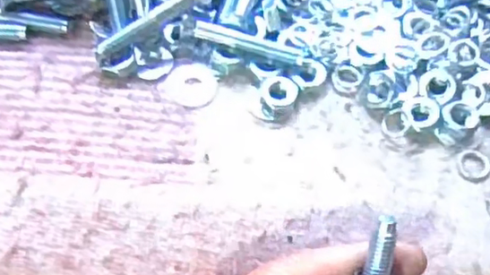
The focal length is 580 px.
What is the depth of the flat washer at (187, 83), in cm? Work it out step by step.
Edge pixels: (157, 85), (218, 85)
Actual size ≈ 2.8 cm
Size in the image = 218 - 157 = 61 px
Distance from the camera = focal length × actual size / size in the image = 580 × 2.8 / 61 = 26.6 cm
